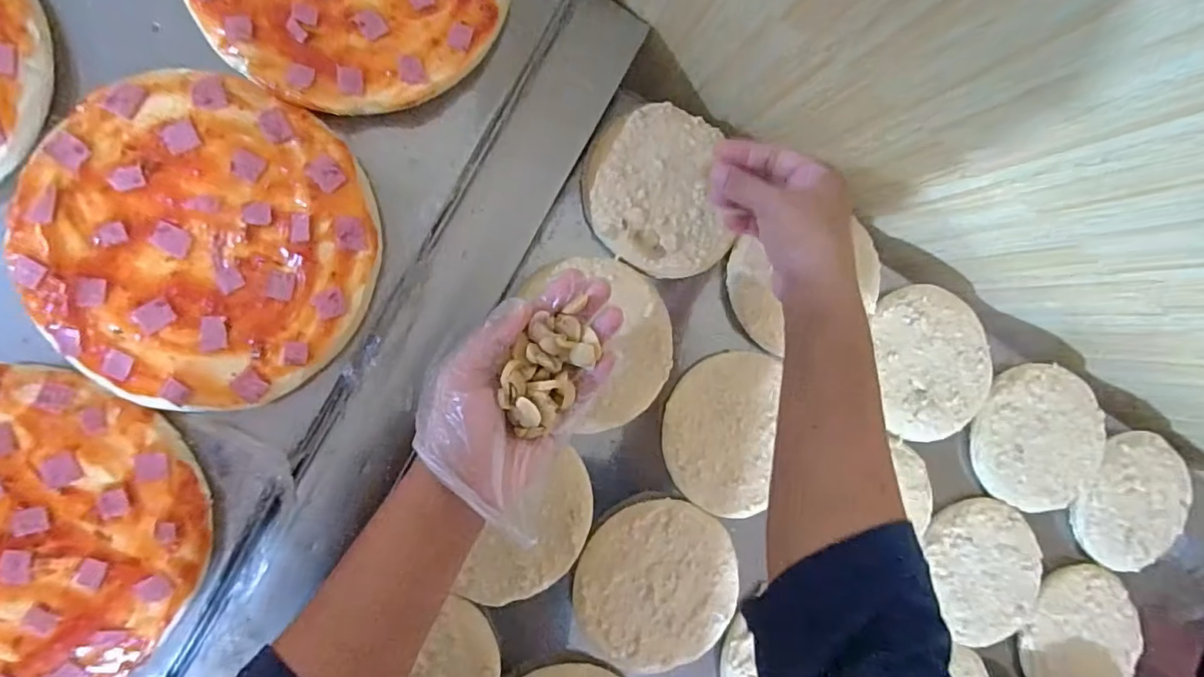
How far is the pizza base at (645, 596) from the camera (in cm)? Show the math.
Endpoints: (655, 499), (655, 674)
True span ≈ 15.3 cm
Span in the image = 674 − 499 = 175 px
Focal length ≈ 550 px
Distance = focal length × true span / span in the image = 550 × 15.3 / 175 = 48.1 cm
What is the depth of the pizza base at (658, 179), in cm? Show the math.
Endpoints: (659, 102), (659, 279)
True span ≈ 15.0 cm
Span in the image = 279 − 102 = 177 px
Distance = focal length × true span / span in the image = 550 × 15.0 / 177 = 46.6 cm
